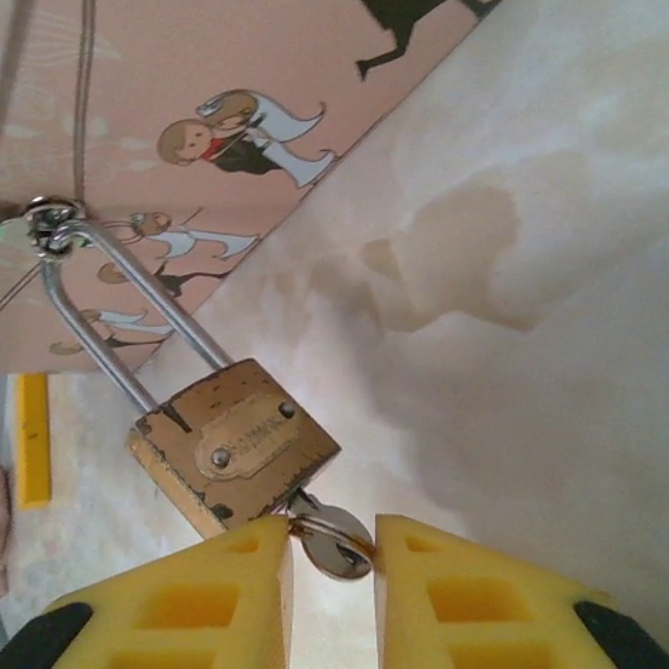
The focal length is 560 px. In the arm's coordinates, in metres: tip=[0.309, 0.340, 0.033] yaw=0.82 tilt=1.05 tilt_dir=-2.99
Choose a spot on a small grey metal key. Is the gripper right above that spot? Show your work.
Small grey metal key: at (334, 538)
Where the gripper would land: (335, 544)
Error right in the picture ≈ 0.001 m
Error up in the picture ≈ 0.002 m
Picture right, in the arm's axes = (cos(yaw), sin(yaw)) = (cos(0.82), sin(0.82)) = (0.682, 0.731)
Picture up, in the arm's axes = (-sin(yaw), cos(yaw)) = (-0.731, 0.682)
Move = error right · picture right + error up · picture up = 0.001 · (0.682, 0.731) + 0.002 · (-0.731, 0.682) = (-0.001, 0.002) m
New position = tip + move = (0.309, 0.340) + (-0.001, 0.002) = (0.308, 0.342) m
Length of the move = √((-0.001)² + 0.002²) = 0.002 m
Lined up (within 0.02 m)? 0.002 < 0.02, so yes
